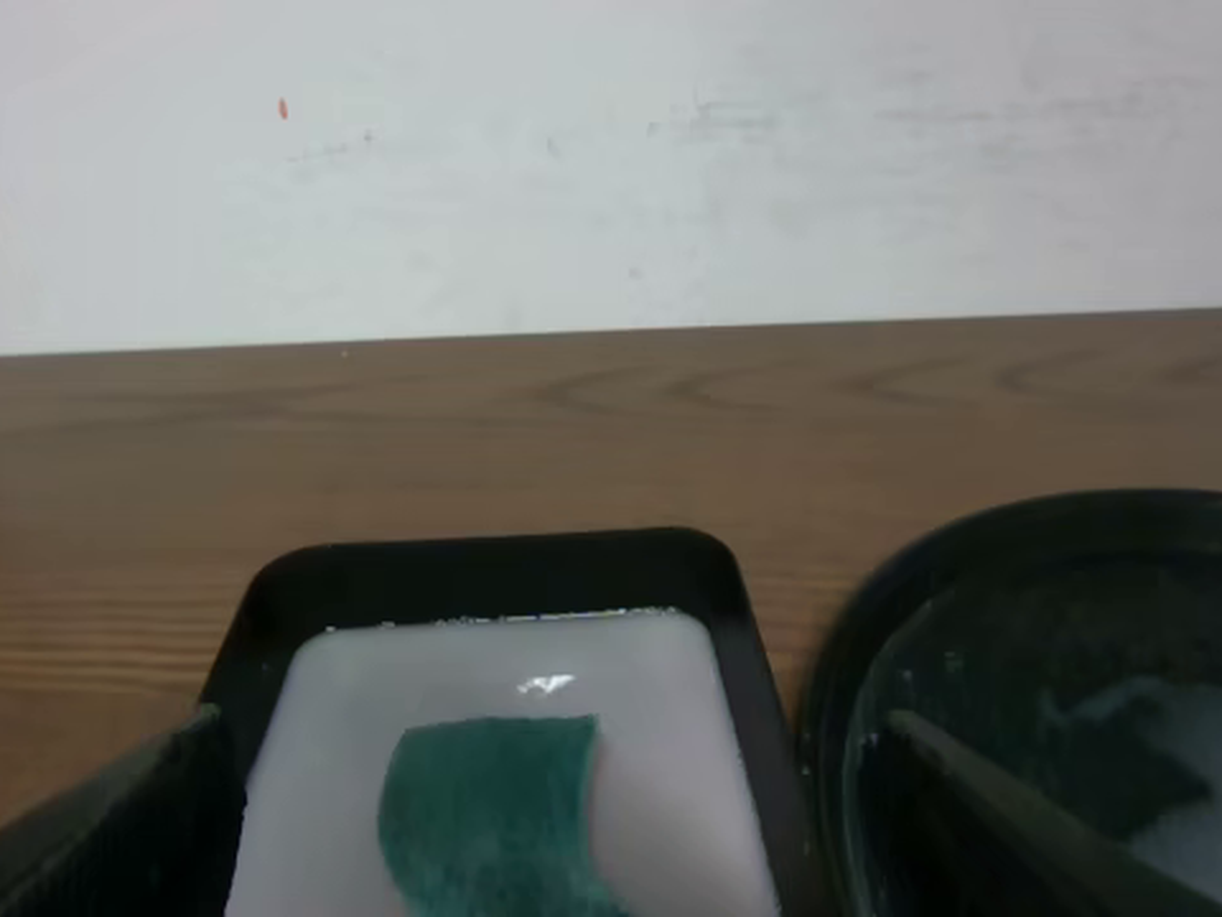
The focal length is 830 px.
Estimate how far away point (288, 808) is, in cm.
27.7
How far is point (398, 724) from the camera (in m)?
0.306
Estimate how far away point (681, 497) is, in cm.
42.5
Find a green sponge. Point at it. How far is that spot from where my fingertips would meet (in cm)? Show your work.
Where the fingertips would meet: pixel (547, 753), depth: about 9.5 cm
Green sponge: pixel (482, 806), depth: about 24.2 cm
Ahead = object depth - fingertip depth = 24.2 - 9.5 = 14.7 cm
Right of the fingertips: about -2.0 cm
Down from the fingertips: about 6.8 cm
Straight-line distance = sqrt(ahead^2 + right^2 + down^2) = sqrt(14.7^2 + (-2.0)^2 + 6.8^2) = 16.3 cm
